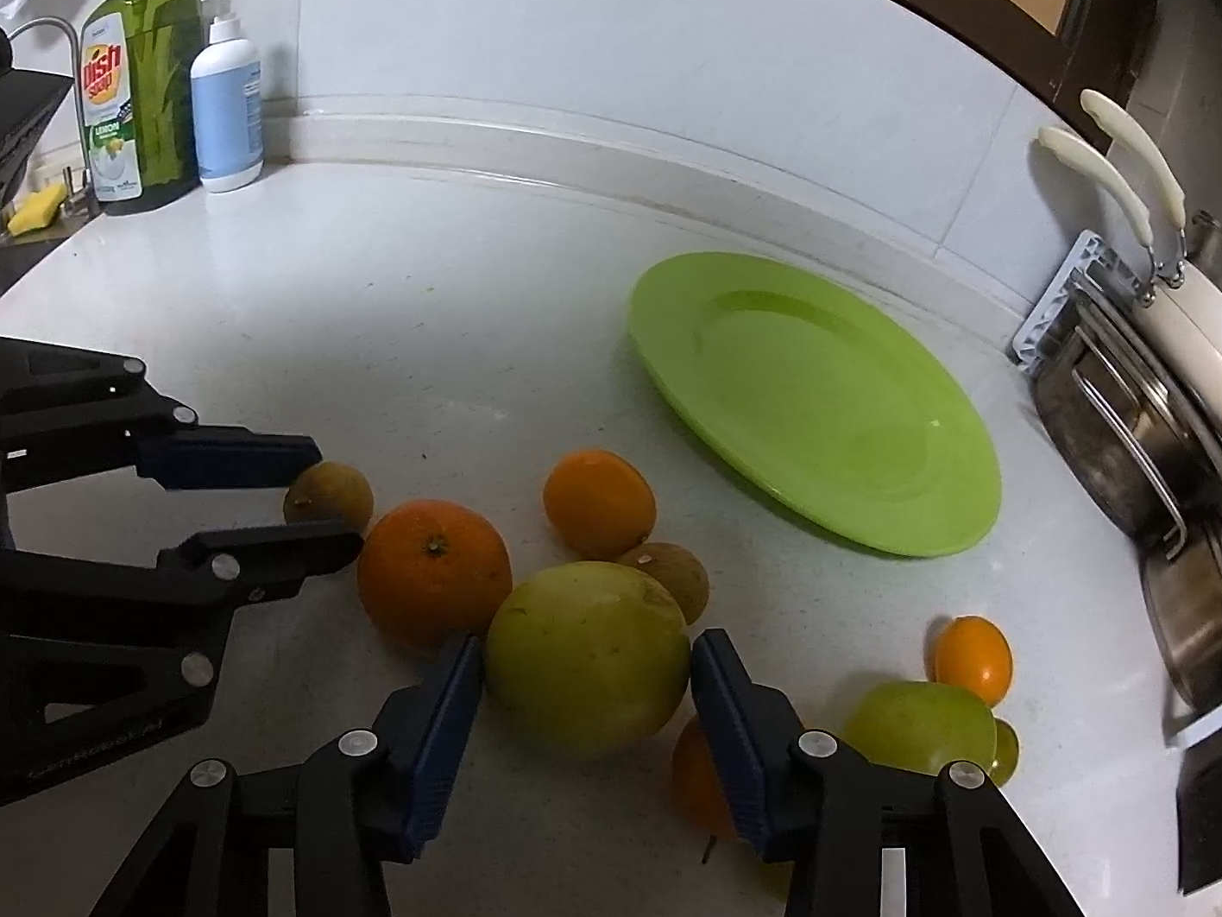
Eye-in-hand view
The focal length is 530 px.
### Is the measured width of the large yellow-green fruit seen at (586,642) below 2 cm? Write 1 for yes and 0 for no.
0

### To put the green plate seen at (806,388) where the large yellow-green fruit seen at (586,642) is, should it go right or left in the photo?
left

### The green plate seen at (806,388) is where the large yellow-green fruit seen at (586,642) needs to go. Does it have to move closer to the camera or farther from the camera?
farther

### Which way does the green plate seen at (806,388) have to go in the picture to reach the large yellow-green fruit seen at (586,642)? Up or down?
down

